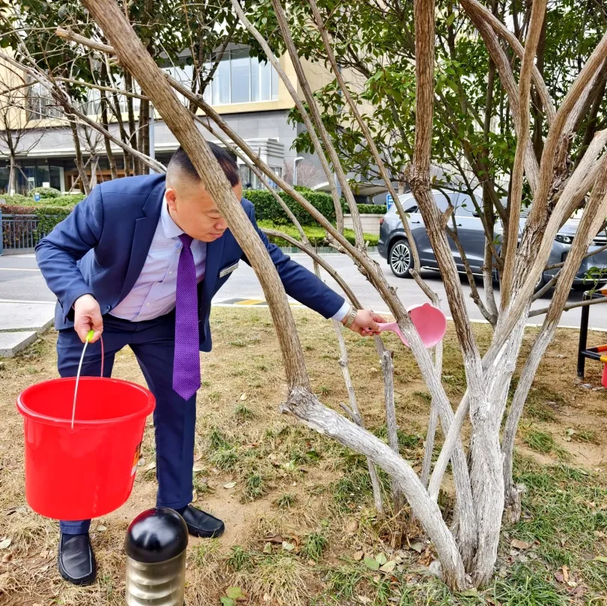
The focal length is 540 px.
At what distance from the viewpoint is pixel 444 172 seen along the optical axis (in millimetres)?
3684

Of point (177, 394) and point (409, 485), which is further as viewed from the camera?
point (177, 394)

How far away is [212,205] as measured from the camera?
1564 millimetres

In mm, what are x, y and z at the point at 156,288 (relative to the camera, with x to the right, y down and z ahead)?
(-508, -51, 1881)

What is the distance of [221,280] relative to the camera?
2.03m

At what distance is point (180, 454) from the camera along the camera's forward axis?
2.10 m

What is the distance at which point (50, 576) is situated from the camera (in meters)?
1.94

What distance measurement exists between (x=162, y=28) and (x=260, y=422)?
3389 mm

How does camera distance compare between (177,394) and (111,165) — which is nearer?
(177,394)

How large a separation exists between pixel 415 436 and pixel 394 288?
4.57 ft

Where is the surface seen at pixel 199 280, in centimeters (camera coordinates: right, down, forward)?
(-37, -8, 195)

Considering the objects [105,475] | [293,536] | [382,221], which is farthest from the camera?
[382,221]

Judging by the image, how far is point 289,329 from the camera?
137 cm

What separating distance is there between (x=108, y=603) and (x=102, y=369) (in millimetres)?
773

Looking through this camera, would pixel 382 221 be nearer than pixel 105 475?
No

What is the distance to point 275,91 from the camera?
69.7 ft

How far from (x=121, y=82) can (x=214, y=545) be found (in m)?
6.04

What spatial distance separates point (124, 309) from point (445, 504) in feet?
4.95

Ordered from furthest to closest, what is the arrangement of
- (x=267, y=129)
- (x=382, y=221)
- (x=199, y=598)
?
(x=267, y=129) → (x=382, y=221) → (x=199, y=598)

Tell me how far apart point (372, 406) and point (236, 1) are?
2.39 metres

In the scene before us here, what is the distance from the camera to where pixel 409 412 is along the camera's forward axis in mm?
3336

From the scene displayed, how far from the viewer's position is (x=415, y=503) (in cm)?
170

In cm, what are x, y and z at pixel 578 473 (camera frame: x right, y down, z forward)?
(129, 80, 255)
